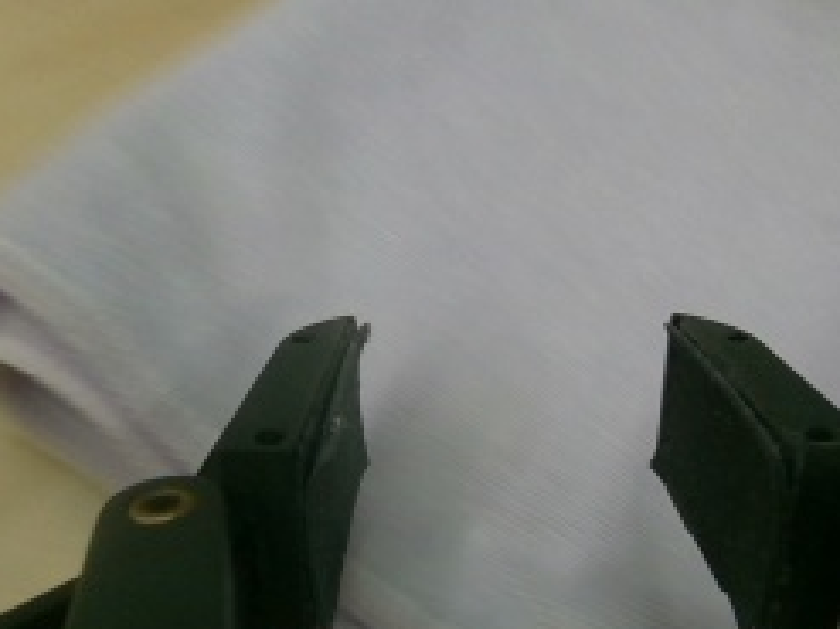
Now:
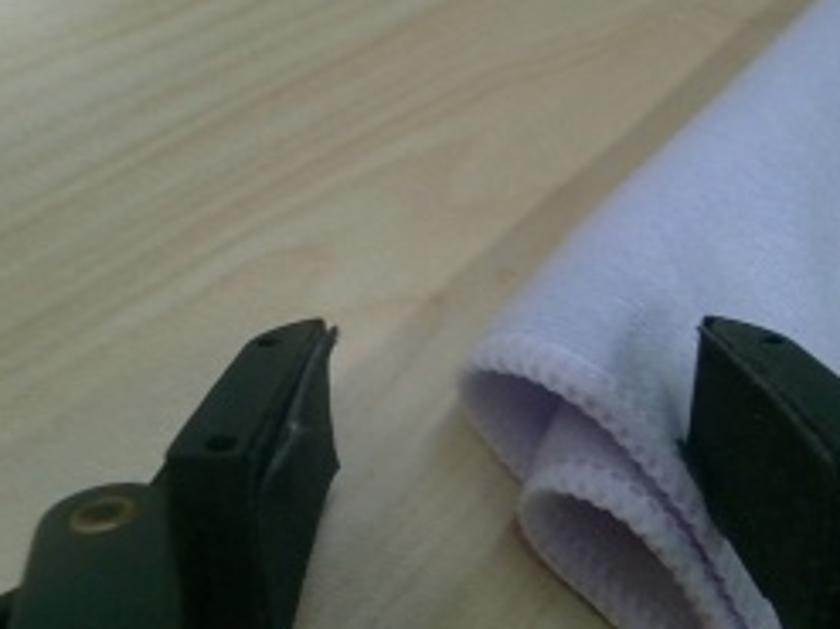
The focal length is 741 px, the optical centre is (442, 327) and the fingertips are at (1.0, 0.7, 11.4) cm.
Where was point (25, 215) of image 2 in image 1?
out of view
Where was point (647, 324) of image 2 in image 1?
[133, 243]
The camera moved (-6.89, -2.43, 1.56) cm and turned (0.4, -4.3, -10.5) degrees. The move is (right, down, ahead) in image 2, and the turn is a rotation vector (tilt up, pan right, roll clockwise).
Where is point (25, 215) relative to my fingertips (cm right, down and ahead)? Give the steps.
Same point in image 1: out of view, so can't triangulate
Depth by eye ≈ 12.1 cm
Right of the camera = (x - centre x) × depth / focal length = (25 - 442) × 12.1 / 741 = -6.8 cm
Down from the camera = (y - centre y) × depth / focal length = (215 - 327) × 12.1 / 741 = -1.8 cm
From the fingertips = (right, down, depth) - fingertips = (-6.8, -1.8, 12.1) - (1.0, 0.7, 11.4) = (-7.8, -2.5, 0.7) cm
If I closed now, would that point be between the fingertips? no
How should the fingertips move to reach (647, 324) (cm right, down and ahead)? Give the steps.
Same point in image 1: (133, 243)
Lens distortion: small
With the camera's turn undone = (133, 243) rotated by (-0.4, 4.3, 10.5) degrees = (216, 202)
Parallax in x = 216 - 647 = -431 px
Pixels from centre = 216 - 442 = -226 px
Depth = (focal length × move right - pixels from centre × move ahead) / parallax = (741 × (-6.89) - (-226) × 1.56) / (-431) = (-5105.49 - (-352.56)) / (-431) = -4752.93 / (-431) = 11.0 cm
Right of the camera = (x - centre x) × depth / focal length = (647 - 442) × 11.0 / 741 = 3.0 cm
Down from the camera = (y - centre y) × depth / focal length = (324 - 327) × 11.0 / 741 = 0.0 cm
From the fingertips = (right, down, depth) - fingertips = (3.0, 0.0, 11.0) - (1.0, 0.7, 11.4) = (2.0, -0.7, -0.4) cm
If I closed now, would that point be between the fingertips? maybe
